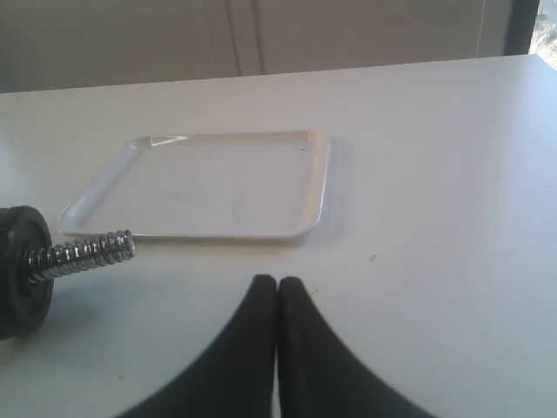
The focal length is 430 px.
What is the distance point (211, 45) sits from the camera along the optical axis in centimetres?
80.0

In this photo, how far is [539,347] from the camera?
10.02 inches

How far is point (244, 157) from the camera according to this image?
1.637ft

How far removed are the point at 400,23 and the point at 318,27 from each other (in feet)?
0.465

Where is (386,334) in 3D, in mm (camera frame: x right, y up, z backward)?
(70, -90, -276)

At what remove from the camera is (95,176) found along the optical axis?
0.524m

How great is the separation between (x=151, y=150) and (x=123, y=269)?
0.218 m

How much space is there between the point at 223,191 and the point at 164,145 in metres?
0.155

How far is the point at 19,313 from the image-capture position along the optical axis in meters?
0.287

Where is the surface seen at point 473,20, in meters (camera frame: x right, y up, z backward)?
(0.333, 0.293, -0.734)

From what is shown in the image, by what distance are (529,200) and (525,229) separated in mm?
38

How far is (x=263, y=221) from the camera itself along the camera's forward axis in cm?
39.2

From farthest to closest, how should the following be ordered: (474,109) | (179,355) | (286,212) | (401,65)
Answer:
(401,65)
(474,109)
(286,212)
(179,355)

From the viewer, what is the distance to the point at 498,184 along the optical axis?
1.262ft

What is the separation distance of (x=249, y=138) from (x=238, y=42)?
13.22 inches

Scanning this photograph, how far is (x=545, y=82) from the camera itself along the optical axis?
534 millimetres

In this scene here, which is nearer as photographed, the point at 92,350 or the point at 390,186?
the point at 92,350

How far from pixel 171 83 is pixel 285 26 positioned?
8.90 inches

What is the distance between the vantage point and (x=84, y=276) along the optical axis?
375mm

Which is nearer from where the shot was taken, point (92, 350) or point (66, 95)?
point (92, 350)

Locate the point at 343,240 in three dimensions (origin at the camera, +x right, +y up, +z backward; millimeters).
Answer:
(55, -39, -356)

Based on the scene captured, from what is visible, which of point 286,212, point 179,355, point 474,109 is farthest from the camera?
point 474,109
